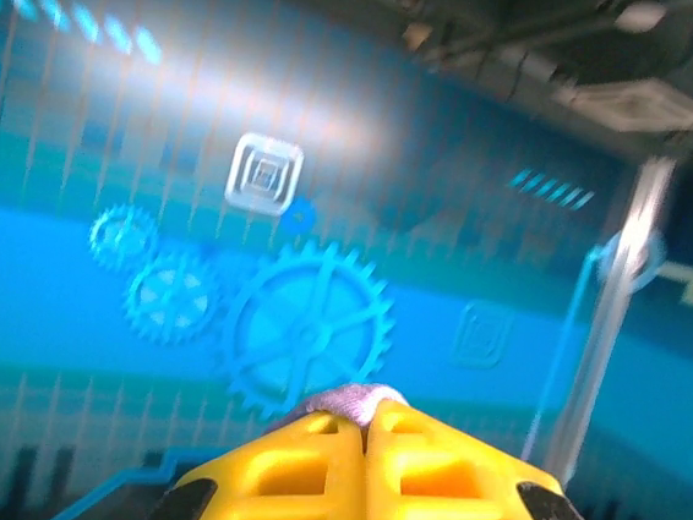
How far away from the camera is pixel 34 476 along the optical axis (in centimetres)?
62.3

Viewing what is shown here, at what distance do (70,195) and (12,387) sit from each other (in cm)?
24.8

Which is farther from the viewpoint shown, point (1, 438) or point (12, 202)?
point (1, 438)

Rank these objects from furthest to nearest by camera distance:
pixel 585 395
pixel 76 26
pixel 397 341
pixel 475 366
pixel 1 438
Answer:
pixel 585 395
pixel 475 366
pixel 397 341
pixel 1 438
pixel 76 26

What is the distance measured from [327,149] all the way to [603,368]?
2.329 feet

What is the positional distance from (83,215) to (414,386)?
0.57 metres

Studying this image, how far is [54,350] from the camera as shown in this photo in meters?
0.60

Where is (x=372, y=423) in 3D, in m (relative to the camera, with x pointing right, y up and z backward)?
(0.004, -0.027, -0.080)

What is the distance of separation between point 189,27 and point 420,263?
0.47m

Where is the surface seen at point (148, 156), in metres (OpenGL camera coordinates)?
(-0.245, 0.129, -0.593)

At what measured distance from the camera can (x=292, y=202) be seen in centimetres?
67.5

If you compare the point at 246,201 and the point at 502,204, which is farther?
the point at 502,204

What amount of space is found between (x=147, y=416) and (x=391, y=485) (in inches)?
27.10

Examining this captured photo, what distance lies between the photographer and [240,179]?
0.64 meters

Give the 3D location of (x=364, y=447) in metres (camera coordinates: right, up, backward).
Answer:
(0.003, -0.029, -0.073)

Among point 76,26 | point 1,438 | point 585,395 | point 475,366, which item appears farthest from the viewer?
point 585,395

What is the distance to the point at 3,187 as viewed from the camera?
54.3 cm

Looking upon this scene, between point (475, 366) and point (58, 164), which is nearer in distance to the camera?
point (58, 164)

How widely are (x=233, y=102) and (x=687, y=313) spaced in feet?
2.71

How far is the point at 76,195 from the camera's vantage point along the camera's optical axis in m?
0.57

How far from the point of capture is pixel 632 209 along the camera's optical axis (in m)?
0.92

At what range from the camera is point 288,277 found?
699mm

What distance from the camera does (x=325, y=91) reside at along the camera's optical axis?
0.66 metres
